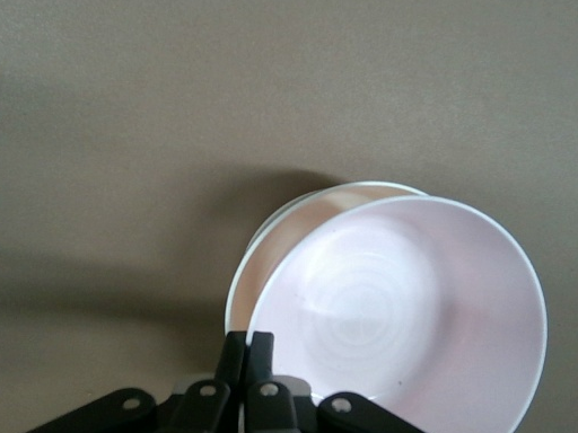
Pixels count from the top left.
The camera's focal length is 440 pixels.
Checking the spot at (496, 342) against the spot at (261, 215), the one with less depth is the spot at (496, 342).
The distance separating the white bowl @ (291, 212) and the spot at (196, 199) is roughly 0.046 m.
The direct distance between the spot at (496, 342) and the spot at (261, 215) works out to 0.116 m.
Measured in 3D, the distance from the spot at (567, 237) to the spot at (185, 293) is 0.219 m.
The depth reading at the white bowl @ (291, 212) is 0.196 m.
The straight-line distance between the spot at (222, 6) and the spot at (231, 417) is 0.163 m.
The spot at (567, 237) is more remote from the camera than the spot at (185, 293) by 0.045 m.
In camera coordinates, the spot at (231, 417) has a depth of 0.126 m.
